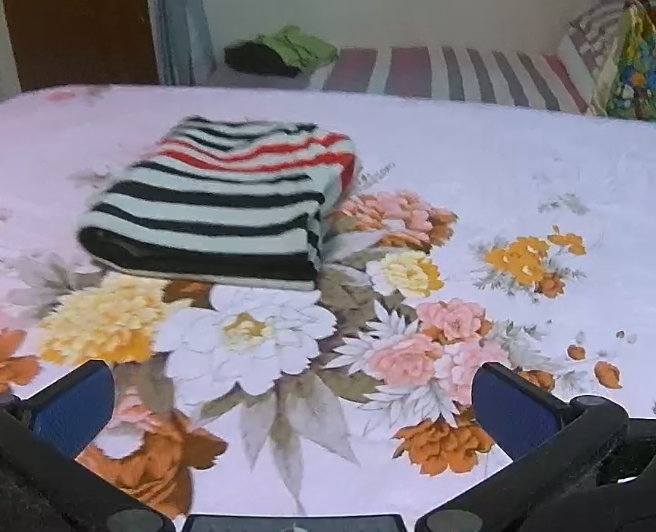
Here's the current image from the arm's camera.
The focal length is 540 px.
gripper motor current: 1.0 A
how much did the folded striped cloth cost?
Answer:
i can't tell what it cost from a photo.
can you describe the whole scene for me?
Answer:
a folded striped cloth in black, red and a pale colour lies on a bed covered with a flowery sheet. the two gripper fingers reach in from the bottom corners. in the background there's a striped surface with some green and black fabric on it, plus a curtain and something brown at the left.
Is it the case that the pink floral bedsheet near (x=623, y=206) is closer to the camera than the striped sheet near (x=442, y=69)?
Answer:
Yes
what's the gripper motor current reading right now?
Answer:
the gripper motor current reads 1.0 A.
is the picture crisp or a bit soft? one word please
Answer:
soft
